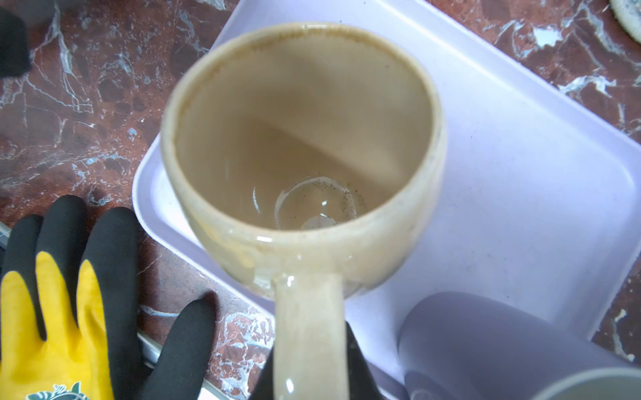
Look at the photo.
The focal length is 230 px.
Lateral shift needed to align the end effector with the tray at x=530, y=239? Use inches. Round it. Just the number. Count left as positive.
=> -6
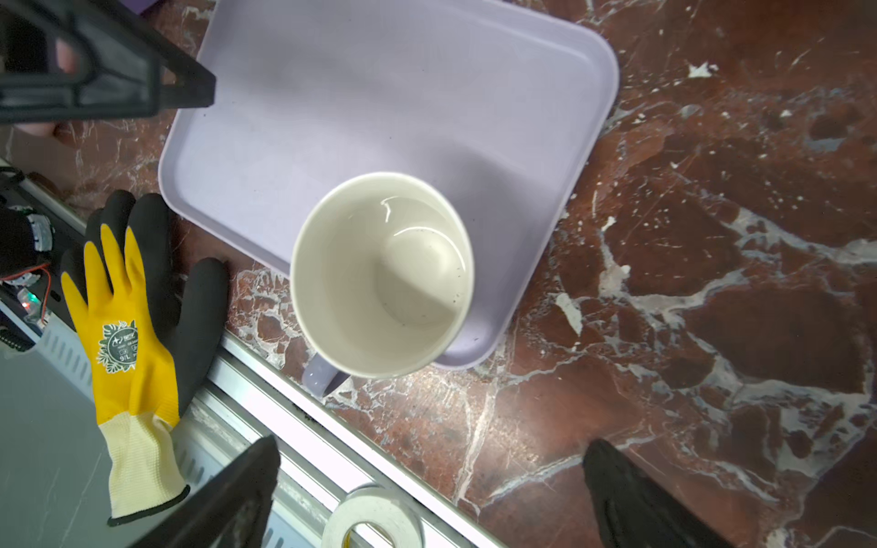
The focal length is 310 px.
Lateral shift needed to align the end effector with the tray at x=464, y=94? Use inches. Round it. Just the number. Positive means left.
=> -1
